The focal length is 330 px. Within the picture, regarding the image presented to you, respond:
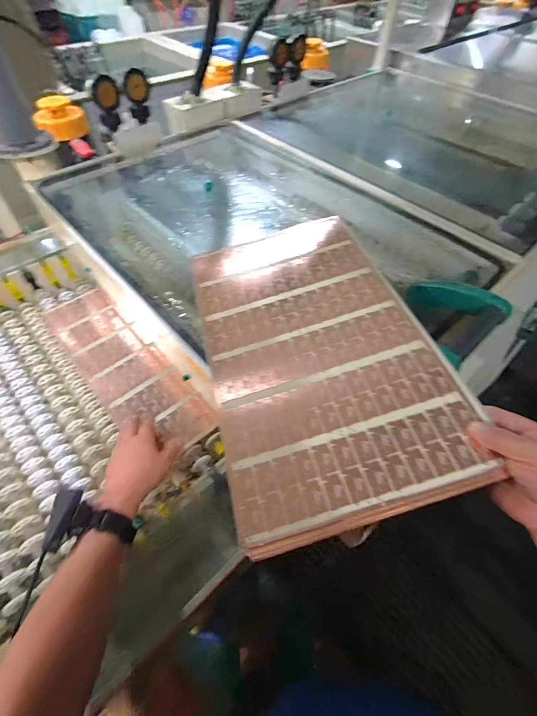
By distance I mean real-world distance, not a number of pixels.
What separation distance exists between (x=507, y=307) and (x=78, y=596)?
664 mm

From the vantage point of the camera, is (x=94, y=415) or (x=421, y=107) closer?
(x=94, y=415)

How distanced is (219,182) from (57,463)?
741 millimetres

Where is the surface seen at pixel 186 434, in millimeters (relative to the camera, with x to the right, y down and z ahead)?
(-154, 143, 611)

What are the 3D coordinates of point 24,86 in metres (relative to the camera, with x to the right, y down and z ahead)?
(-1.149, -1.281, 1.541)

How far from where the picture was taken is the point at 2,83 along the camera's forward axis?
0.778m

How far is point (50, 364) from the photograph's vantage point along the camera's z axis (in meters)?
0.721

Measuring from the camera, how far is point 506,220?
0.843m

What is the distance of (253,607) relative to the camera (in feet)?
3.975

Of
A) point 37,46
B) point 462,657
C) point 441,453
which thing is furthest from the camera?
point 37,46

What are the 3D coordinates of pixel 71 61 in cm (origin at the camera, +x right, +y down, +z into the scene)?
(-114.7, -172.5, 190.0)

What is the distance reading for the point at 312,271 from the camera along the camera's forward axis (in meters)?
0.574

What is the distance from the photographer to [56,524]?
38.5 centimetres

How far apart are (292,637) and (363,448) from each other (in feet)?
4.079

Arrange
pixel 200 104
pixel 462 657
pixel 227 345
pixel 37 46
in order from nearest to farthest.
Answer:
pixel 227 345
pixel 200 104
pixel 462 657
pixel 37 46

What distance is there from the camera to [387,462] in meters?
0.367

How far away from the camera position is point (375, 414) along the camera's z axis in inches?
15.87

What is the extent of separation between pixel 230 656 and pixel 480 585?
950 mm

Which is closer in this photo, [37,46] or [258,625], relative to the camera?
[258,625]

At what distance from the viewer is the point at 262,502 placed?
1.206 ft

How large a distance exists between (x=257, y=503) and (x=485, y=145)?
2.054 metres

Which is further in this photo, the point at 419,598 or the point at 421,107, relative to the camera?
the point at 421,107

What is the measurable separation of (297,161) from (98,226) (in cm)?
59.7
